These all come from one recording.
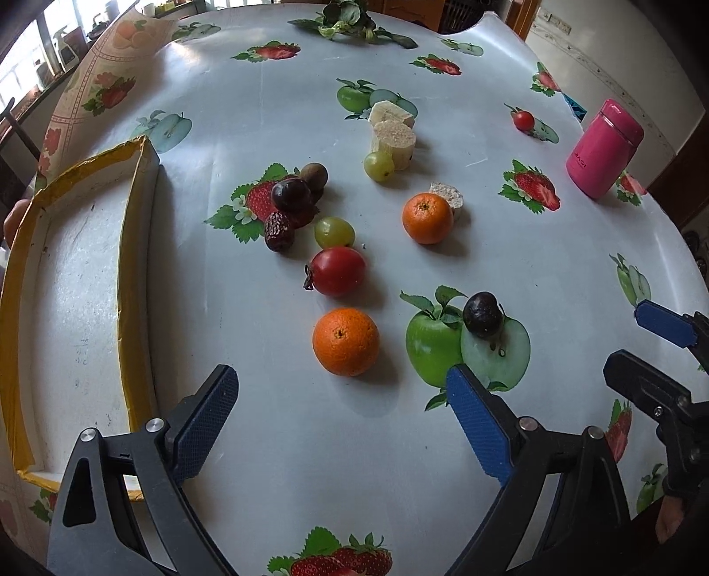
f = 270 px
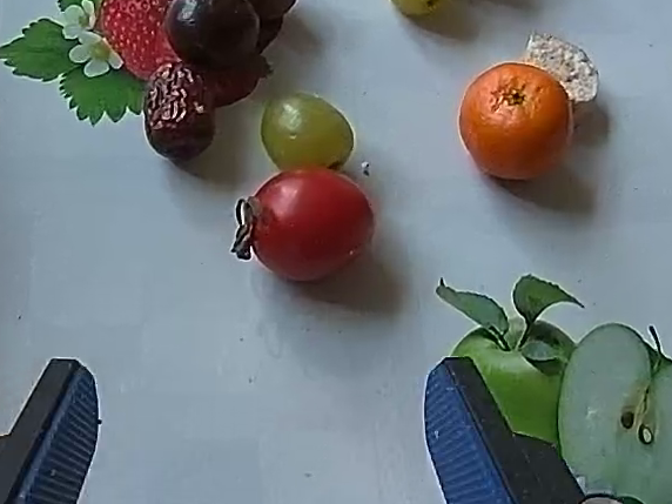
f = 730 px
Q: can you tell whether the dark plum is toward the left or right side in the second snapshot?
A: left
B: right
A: A
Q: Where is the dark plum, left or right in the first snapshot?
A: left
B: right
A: B
